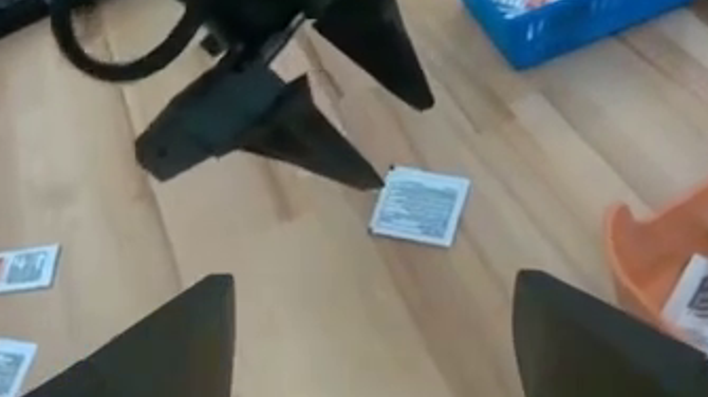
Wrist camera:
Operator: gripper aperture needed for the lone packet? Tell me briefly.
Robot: The lone packet: about 5.0 centimetres.
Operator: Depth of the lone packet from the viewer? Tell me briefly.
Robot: 40.4 centimetres.
